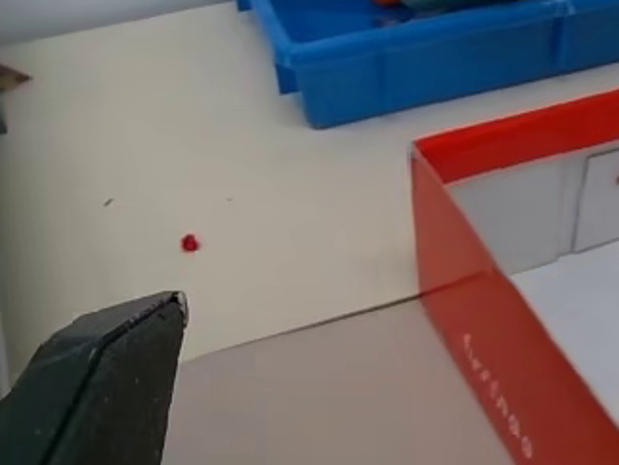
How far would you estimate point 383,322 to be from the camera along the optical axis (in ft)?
1.103

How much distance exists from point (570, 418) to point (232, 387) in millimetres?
152

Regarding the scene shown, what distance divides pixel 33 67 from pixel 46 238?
21.8 cm

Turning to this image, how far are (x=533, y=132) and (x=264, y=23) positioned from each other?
21.3cm

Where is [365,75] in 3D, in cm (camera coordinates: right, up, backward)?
(3.4, 9.3, -45.4)

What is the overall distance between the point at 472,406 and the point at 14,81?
16.91 inches

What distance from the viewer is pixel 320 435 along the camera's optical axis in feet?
0.955

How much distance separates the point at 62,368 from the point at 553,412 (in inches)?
7.09

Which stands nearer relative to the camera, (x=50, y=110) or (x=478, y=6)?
(x=478, y=6)

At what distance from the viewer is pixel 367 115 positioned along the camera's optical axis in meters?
0.474

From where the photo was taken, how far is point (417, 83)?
1.531ft

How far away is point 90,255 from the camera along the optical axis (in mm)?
402

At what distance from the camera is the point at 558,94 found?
0.474 meters

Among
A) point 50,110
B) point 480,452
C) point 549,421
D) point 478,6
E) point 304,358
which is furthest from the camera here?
point 50,110

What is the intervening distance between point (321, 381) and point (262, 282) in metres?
0.073

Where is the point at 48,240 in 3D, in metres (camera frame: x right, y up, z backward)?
(-0.139, -0.005, -0.417)

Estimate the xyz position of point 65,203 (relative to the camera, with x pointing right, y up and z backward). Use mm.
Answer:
(-138, 16, -443)

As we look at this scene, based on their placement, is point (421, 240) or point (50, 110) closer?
point (421, 240)

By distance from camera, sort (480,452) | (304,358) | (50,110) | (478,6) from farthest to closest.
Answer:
(50,110) → (478,6) → (304,358) → (480,452)

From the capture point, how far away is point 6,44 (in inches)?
24.50

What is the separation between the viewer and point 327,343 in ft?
1.082

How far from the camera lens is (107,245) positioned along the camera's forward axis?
0.406 m
